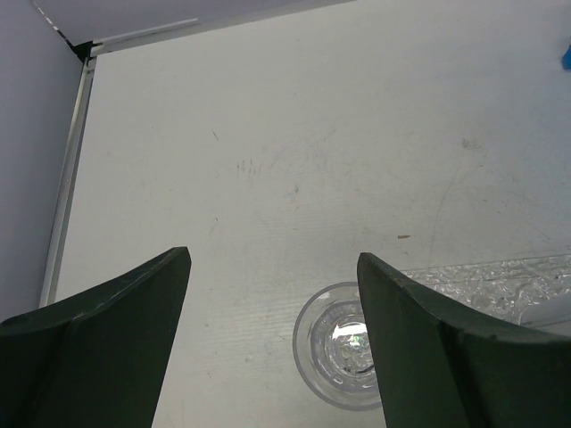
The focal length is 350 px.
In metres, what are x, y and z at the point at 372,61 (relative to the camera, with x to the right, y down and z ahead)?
(0.112, -0.199, 0.441)

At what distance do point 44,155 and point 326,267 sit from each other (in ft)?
1.367

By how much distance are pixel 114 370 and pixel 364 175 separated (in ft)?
1.104

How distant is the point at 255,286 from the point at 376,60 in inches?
12.50

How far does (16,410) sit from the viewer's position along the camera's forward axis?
0.199 ft

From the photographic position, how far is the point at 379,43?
17.70 inches

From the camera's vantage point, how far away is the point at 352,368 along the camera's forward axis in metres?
0.314

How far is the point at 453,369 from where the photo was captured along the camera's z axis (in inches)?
2.51

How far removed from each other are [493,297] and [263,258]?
0.221m

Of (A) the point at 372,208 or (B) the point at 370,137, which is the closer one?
(A) the point at 372,208

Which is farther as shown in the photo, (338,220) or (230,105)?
(230,105)

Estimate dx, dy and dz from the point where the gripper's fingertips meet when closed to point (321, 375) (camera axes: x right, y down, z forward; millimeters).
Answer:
(33, 101, 113)

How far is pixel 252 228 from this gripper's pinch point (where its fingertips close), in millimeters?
238

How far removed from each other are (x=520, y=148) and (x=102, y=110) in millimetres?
528

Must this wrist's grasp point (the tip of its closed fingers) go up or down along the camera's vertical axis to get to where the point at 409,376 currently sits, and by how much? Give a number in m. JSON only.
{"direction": "down", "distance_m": 0.022}

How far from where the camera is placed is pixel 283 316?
0.345 meters

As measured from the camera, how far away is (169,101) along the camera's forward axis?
1.564ft

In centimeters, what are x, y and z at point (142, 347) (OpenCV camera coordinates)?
(-4.2, 3.9, 10.4)

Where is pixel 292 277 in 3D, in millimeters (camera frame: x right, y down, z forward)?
(9, 61, 357)

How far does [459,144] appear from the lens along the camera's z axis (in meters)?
0.379

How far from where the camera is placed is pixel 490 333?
6.5 cm

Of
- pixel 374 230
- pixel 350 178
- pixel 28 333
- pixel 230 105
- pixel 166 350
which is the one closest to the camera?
pixel 28 333

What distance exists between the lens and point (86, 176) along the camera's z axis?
1.486ft

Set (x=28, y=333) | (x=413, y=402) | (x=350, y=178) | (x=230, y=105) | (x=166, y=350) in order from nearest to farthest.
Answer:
1. (x=28, y=333)
2. (x=413, y=402)
3. (x=166, y=350)
4. (x=350, y=178)
5. (x=230, y=105)

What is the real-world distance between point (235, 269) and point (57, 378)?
306 millimetres

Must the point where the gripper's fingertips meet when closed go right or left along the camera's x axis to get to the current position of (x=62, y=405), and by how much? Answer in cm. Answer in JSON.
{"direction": "left", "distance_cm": 4.0}

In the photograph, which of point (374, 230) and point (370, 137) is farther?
point (370, 137)
